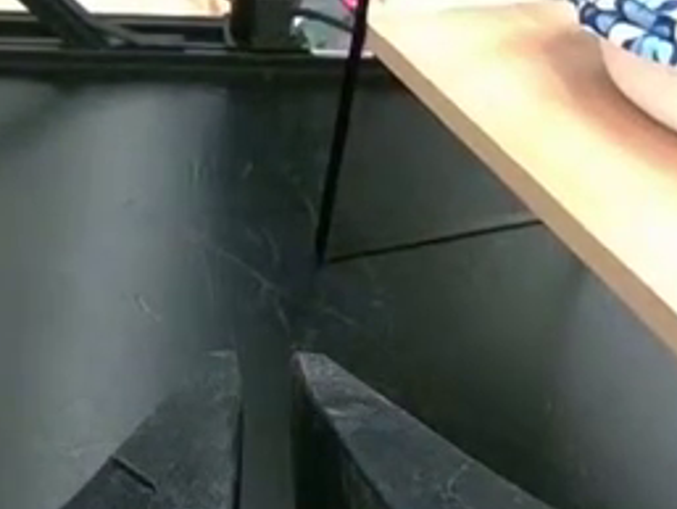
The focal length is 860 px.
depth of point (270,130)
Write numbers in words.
Sixty-two centimetres.
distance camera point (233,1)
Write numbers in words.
Sixty-seven centimetres.
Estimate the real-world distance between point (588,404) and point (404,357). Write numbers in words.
Nine centimetres.
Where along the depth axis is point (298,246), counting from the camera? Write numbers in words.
Fifty-one centimetres.
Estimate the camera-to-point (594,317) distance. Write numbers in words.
Fifty centimetres.
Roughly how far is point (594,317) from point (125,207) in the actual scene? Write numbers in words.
Twenty-eight centimetres.
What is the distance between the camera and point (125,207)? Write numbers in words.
Fifty-two centimetres.
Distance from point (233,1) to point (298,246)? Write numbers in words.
Twenty-six centimetres.
